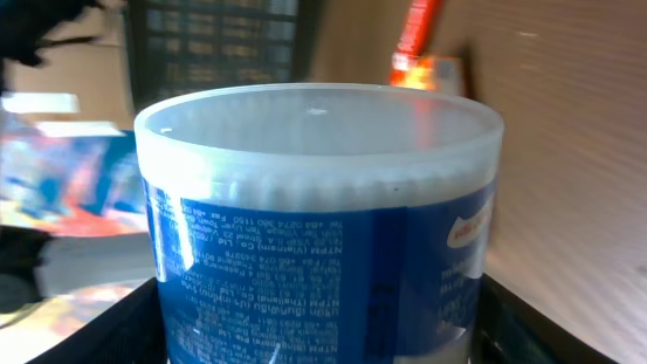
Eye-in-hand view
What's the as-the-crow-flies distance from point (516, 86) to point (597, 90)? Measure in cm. 4.8 centimeters
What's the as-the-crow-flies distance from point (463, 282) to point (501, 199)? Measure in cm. 17.8 centimeters
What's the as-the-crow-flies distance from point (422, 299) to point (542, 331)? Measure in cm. 2.1 centimeters
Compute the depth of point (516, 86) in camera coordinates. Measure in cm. 21.9 centimeters
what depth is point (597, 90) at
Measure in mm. 175 millimeters
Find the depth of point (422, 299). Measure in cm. 6.9 centimeters
